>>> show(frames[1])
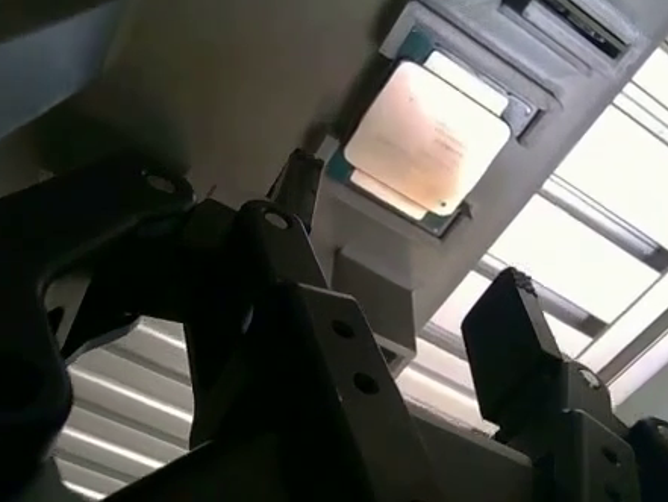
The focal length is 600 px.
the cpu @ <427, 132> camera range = 18.4 centimetres.
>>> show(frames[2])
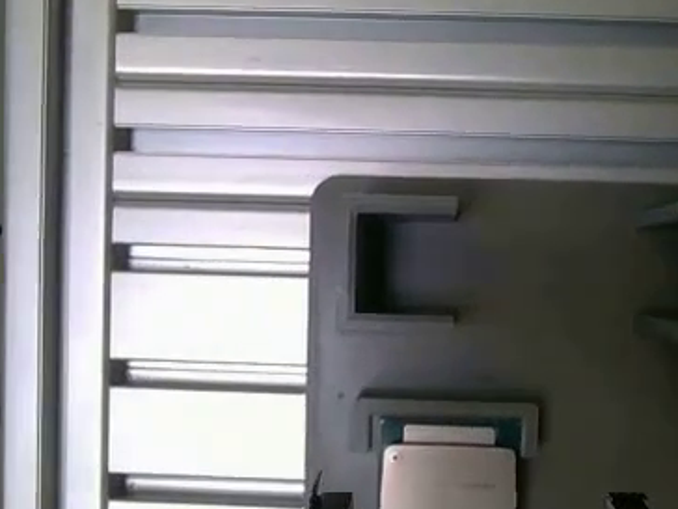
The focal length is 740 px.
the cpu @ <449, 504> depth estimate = 22.3 centimetres.
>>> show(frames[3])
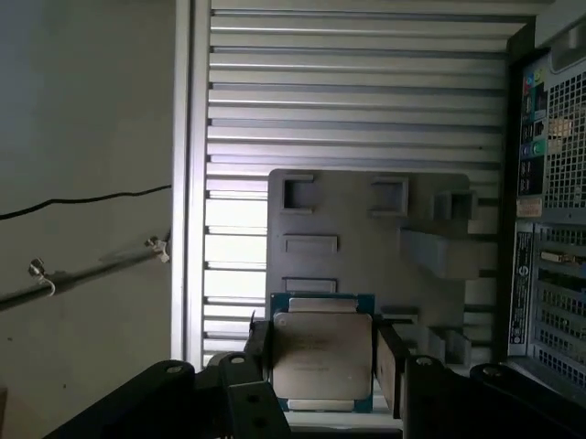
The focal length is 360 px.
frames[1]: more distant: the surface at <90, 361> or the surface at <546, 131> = The surface at <90, 361>.
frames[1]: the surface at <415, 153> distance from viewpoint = 18.8 centimetres.
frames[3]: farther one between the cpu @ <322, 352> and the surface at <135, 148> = The surface at <135, 148>.
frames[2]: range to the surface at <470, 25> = 24.6 centimetres.
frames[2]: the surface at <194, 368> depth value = 25.8 centimetres.
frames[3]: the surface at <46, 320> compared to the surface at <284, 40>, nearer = The surface at <284, 40>.
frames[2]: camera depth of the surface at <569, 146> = 24.1 centimetres.
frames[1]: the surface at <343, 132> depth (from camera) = 20.1 centimetres.
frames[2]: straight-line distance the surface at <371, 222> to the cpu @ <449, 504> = 9.0 centimetres.
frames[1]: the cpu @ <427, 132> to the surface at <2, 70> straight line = 11.2 centimetres.
